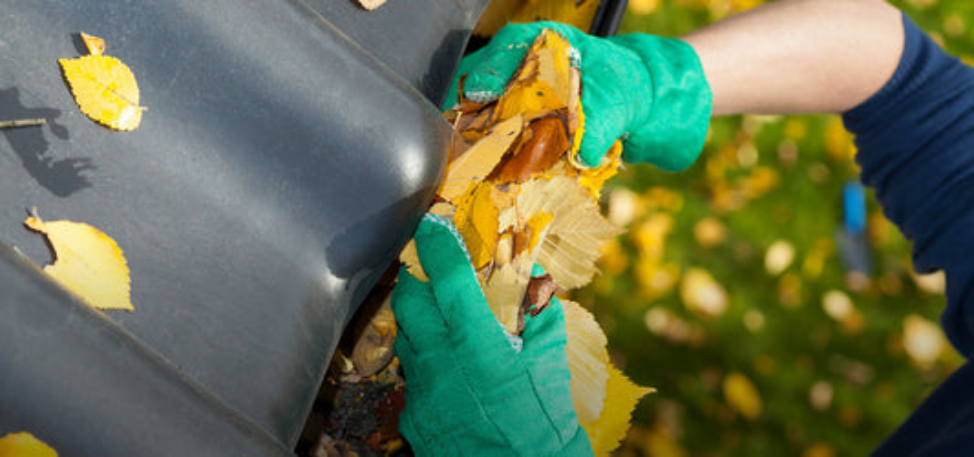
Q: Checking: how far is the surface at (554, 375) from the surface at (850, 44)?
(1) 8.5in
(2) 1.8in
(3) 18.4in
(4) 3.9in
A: (3)
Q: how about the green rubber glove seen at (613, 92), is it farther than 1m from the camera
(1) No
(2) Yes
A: (1)
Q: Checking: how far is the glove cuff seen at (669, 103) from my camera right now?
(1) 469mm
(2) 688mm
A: (2)
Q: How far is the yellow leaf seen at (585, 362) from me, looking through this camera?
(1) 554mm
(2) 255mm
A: (1)
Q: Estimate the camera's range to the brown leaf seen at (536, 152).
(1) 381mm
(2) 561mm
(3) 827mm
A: (2)
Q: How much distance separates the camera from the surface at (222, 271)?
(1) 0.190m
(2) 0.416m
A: (2)
